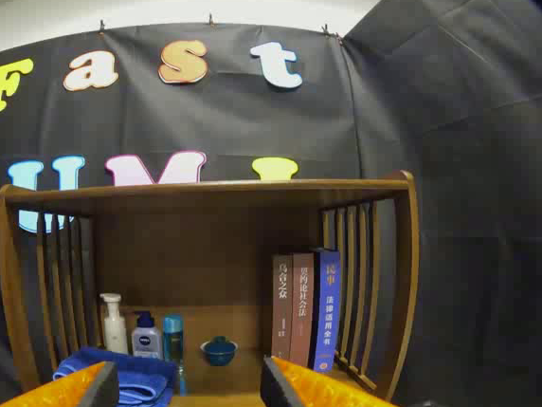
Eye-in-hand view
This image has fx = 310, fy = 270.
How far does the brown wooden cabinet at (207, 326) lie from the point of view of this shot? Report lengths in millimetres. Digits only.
642

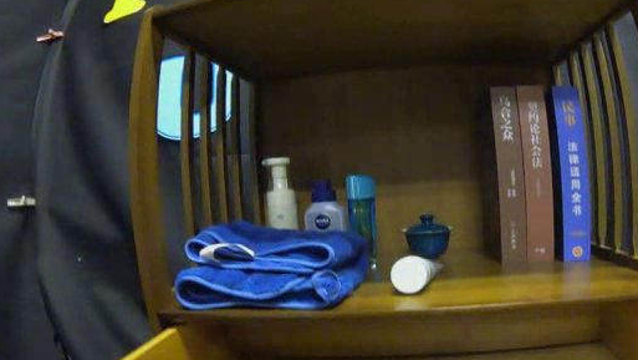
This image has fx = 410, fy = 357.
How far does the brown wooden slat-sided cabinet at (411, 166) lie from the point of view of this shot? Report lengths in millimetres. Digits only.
671

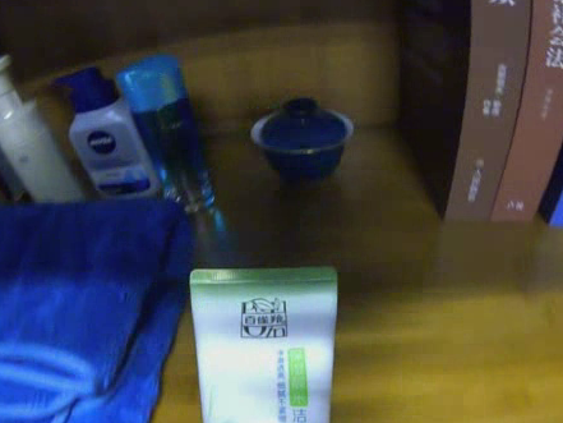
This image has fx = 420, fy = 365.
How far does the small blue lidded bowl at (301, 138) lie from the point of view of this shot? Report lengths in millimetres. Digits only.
293

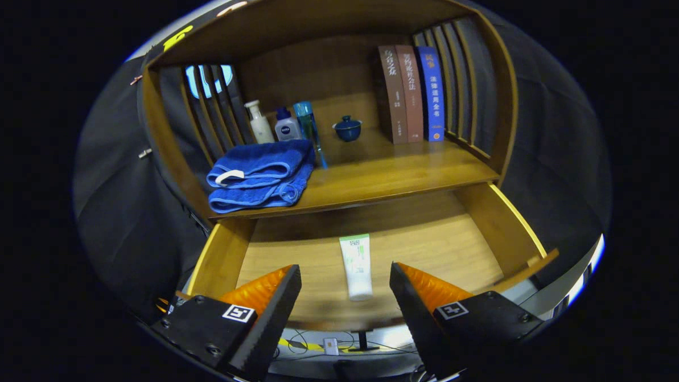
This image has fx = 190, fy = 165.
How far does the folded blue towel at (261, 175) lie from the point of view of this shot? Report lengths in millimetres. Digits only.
275

